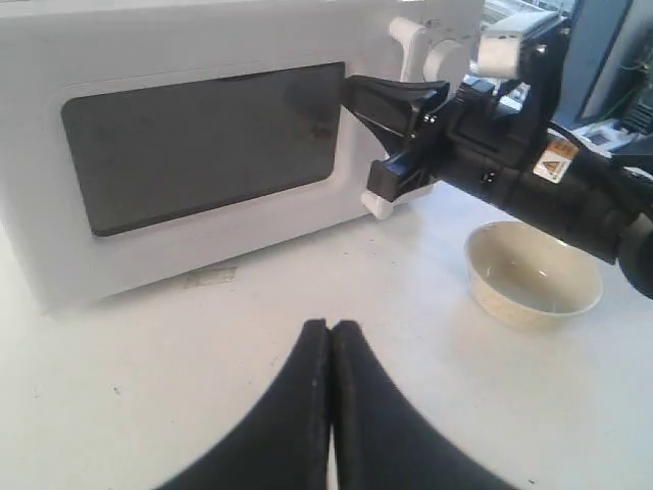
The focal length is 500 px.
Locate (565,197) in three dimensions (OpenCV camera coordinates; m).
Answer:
(0.136, -0.014, 0.286)

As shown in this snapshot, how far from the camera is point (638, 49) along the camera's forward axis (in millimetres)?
2347

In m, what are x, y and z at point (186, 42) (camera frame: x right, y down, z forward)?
(-0.095, -0.123, 0.346)

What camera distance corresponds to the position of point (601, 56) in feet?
7.700

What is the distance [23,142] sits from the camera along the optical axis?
0.324 meters

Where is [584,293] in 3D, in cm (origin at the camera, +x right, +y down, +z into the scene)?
(23.2, 6.3, 45.3)

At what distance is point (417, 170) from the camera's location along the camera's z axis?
304 mm

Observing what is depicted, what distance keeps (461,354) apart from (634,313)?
19.8 cm

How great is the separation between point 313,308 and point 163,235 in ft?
0.492

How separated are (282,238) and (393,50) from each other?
0.209 m

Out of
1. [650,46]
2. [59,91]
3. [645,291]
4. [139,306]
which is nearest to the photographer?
[645,291]

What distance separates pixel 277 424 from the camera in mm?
74

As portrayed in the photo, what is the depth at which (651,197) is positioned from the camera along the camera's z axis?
270 mm

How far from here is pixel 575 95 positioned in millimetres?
2523

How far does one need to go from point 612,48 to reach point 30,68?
2.589m

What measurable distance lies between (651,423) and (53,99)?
49.8cm

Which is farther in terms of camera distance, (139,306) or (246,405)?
(139,306)

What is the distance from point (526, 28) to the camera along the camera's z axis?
0.254 m

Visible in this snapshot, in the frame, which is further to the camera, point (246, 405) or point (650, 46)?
point (650, 46)

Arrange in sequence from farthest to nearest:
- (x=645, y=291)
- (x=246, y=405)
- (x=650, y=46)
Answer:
(x=650, y=46) → (x=246, y=405) → (x=645, y=291)

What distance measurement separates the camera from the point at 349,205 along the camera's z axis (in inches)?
21.24

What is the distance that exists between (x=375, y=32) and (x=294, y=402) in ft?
1.285

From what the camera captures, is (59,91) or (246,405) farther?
(246,405)
